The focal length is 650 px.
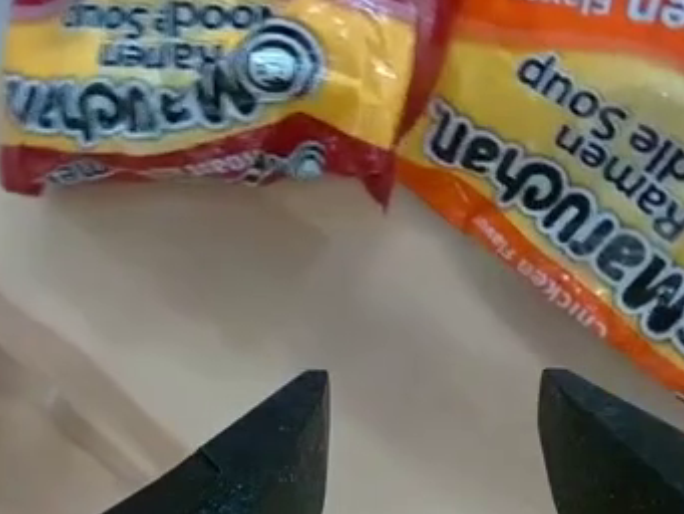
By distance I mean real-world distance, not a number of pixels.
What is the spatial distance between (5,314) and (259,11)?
0.129 m

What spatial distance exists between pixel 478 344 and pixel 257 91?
8.5cm

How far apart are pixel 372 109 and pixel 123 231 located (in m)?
0.097

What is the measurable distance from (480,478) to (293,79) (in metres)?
0.110

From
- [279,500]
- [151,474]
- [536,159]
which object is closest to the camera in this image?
[279,500]

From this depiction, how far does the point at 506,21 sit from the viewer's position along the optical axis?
6.06 inches

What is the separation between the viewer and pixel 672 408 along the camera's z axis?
157 mm

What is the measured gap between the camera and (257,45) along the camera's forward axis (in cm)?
15.5

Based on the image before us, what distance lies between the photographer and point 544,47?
14.8 cm

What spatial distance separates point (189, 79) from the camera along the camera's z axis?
162 millimetres

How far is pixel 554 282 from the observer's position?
15.0 centimetres

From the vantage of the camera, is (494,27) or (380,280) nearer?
(494,27)

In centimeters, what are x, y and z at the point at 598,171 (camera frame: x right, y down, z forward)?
(5.6, -1.9, 14.1)

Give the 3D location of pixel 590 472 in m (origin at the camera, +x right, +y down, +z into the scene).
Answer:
(0.036, 0.031, 0.090)

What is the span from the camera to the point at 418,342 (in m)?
0.178

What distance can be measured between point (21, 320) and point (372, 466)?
0.397 ft

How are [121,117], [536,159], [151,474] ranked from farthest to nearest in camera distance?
[151,474]
[121,117]
[536,159]

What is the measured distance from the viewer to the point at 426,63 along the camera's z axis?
159 millimetres

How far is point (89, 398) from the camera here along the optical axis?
0.661ft

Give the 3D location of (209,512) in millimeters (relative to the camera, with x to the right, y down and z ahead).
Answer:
(-13, 24, 62)

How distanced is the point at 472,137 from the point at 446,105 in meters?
0.011

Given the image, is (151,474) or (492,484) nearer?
(492,484)

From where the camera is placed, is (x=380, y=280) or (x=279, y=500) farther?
(x=380, y=280)
